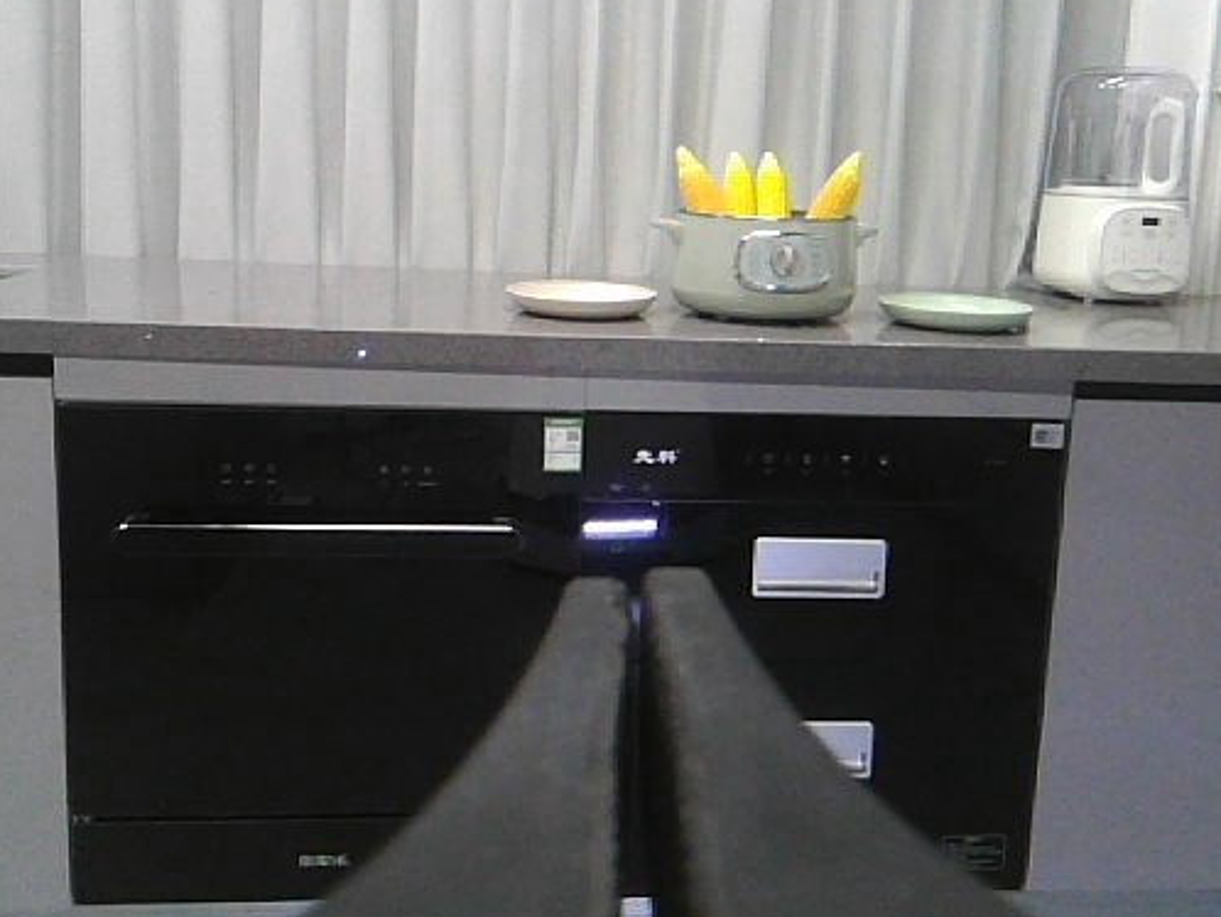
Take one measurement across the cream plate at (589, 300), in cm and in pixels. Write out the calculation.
True size ≈ 18.1 cm
Edge pixels: (511, 300), (655, 300)
Size in the image = 655 - 511 = 144 px
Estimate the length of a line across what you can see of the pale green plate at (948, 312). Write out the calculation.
True size ≈ 18.1 cm
Edge pixels: (880, 307), (1027, 318)
Size in the image = √((1027 - 880)² + (318 - 307)²) = 147 px
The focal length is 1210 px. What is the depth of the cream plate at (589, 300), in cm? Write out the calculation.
Distance = focal length × true size / size in the image = 1210 × 18.1 / 144 = 152.1 cm
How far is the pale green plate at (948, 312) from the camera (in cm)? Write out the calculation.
Distance = focal length × true size / size in the image = 1210 × 18.1 / 147 = 149.0 cm
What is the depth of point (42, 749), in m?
1.405
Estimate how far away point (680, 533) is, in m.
1.450
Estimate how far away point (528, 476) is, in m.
1.419
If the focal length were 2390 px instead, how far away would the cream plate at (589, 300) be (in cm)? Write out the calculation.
Distance = focal length × true size / size in the image = 2390 × 18.1 / 144 = 300.4 cm
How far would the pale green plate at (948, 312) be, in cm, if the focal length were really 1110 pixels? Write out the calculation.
Distance = focal length × true size / size in the image = 1110 × 18.1 / 147 = 136.7 cm
